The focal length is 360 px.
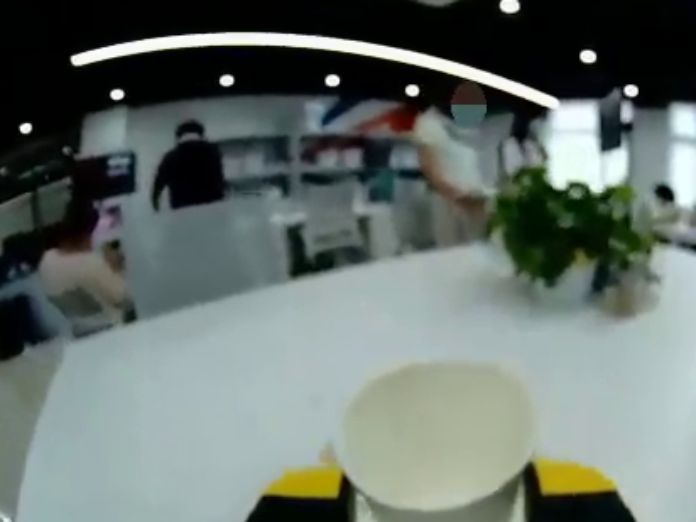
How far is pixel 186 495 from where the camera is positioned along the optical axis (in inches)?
11.44

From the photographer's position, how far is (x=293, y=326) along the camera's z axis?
2.336 ft

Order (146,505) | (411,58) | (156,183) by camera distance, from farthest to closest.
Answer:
(411,58), (156,183), (146,505)

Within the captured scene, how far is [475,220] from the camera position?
1438 mm

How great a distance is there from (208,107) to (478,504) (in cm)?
529.7

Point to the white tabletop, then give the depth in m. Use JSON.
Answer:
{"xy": [188, 402], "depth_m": 0.466}

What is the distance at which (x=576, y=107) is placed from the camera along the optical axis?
446.0 cm

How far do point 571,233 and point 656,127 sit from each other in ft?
17.165

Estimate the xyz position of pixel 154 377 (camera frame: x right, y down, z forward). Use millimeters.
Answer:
(-349, 184, 543)

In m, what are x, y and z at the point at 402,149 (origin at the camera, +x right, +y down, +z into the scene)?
(0.837, -1.847, 5.706)

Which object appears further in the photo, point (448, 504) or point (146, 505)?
point (146, 505)

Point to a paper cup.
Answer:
(438, 462)

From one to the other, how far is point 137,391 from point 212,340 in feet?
0.667

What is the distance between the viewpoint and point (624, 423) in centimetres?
30.2

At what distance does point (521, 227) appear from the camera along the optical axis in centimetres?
68.1

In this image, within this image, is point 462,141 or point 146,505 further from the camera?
point 462,141

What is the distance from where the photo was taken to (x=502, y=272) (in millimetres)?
970

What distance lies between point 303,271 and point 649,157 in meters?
4.942

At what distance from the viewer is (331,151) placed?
17.422ft
